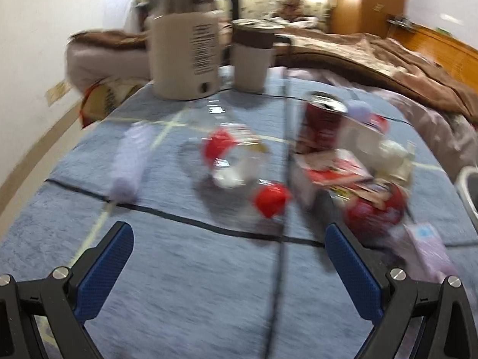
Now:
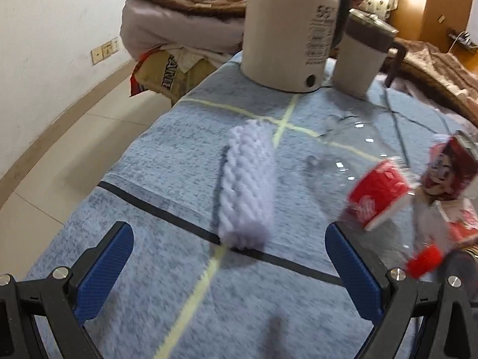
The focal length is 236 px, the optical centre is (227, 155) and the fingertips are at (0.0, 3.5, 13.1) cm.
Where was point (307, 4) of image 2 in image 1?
[186, 27]
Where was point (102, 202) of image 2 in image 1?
[45, 190]
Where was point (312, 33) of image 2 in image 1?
[195, 49]
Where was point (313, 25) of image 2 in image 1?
[194, 42]
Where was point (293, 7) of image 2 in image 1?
[176, 32]
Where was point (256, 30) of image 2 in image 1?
[156, 56]
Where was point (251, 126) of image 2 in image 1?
[133, 127]
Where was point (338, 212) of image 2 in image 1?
[201, 176]
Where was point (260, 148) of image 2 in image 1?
[136, 139]
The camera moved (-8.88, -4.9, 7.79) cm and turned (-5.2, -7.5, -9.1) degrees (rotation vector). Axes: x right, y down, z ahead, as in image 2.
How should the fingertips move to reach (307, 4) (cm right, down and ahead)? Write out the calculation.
Same point in image 1: (186, 27)
Lens distortion: too large to triangulate
Depth by eye ≈ 24.1 cm
Right of the camera ≈ 10.1 cm
Down from the camera ≈ -19.0 cm
From the fingertips = (right, down, depth) - fingertips = (10.1, -19.0, 24.1) - (0.0, 3.5, 13.1) = (10.1, -22.5, 11.0) cm
Between the fingers? no
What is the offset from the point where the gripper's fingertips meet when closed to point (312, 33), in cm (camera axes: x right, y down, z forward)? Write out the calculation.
Same point in image 1: (195, 49)
Lens distortion: too large to triangulate
Depth by eye ≈ 26.8 cm
Right of the camera ≈ 11.2 cm
Down from the camera ≈ -16.2 cm
From the fingertips = (right, down, depth) - fingertips = (11.2, -16.2, 26.8) - (0.0, 3.5, 13.1) = (11.2, -19.7, 13.7) cm
Between the fingers? no
